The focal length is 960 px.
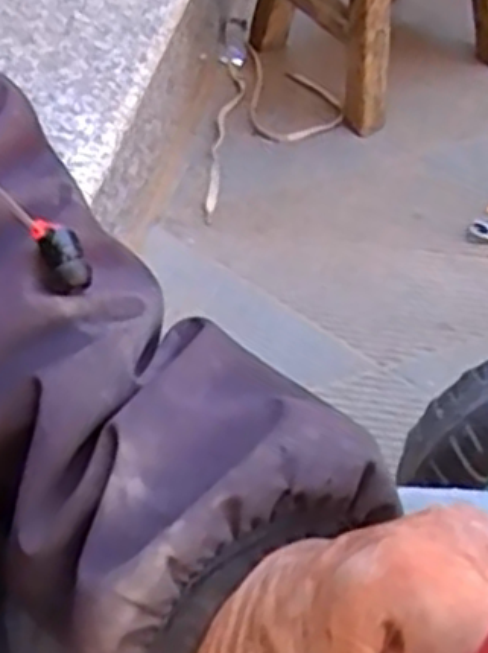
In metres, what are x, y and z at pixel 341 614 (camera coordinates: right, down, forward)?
(0.021, 0.062, 0.214)

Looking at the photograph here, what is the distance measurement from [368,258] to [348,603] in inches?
27.48

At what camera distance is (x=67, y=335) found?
0.30m

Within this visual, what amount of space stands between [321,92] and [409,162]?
0.14 metres

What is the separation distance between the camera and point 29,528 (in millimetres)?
271

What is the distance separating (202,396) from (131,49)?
0.63m

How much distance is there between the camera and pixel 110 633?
9.74 inches

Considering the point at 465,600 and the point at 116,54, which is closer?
the point at 465,600

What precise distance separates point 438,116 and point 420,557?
895 millimetres

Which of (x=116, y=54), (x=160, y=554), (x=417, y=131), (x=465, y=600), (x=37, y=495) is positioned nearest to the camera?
(x=465, y=600)

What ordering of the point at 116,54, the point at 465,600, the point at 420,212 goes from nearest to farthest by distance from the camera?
1. the point at 465,600
2. the point at 116,54
3. the point at 420,212

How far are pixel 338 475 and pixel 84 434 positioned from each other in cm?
7.2

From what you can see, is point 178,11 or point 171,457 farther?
point 178,11

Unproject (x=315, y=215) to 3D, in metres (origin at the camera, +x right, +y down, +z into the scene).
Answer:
(0.071, -0.110, 0.941)

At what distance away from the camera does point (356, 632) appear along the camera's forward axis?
212 mm

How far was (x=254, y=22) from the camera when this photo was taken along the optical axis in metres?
1.12

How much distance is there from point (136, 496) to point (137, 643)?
3.5 cm

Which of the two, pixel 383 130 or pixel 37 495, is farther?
pixel 383 130

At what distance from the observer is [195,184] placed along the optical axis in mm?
984

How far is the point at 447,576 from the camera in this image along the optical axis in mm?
213

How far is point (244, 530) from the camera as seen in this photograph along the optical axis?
251 millimetres

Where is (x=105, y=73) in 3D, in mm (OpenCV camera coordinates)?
(-121, -220, 823)

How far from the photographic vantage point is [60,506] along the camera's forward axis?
271 millimetres
